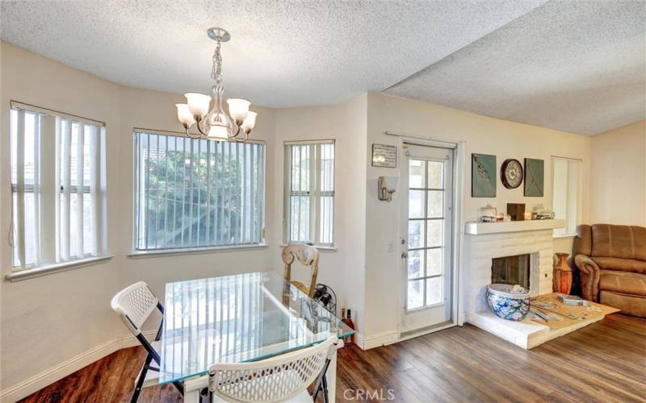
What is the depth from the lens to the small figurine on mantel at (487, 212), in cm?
323.8
